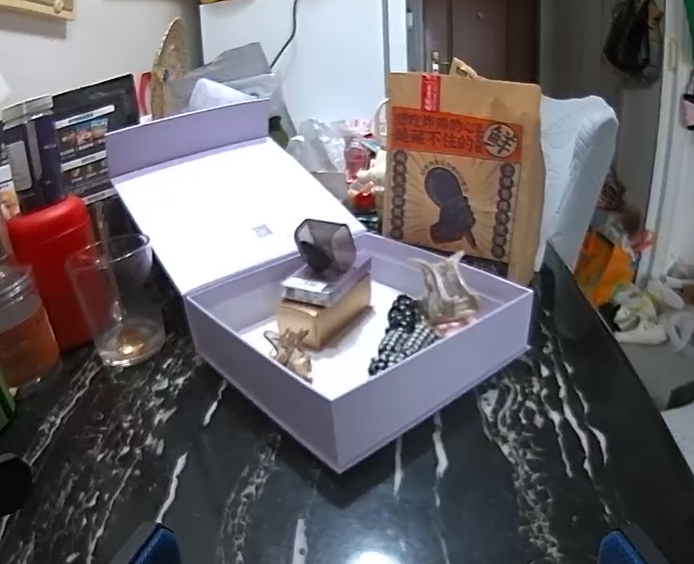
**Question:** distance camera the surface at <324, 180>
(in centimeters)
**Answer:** 65.6

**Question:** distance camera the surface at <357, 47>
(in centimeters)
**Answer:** 117.0

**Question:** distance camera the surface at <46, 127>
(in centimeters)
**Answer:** 45.0

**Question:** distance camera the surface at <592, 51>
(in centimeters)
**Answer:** 265.1

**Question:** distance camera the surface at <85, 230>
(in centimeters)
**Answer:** 49.6

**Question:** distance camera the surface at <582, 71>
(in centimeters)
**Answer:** 285.5

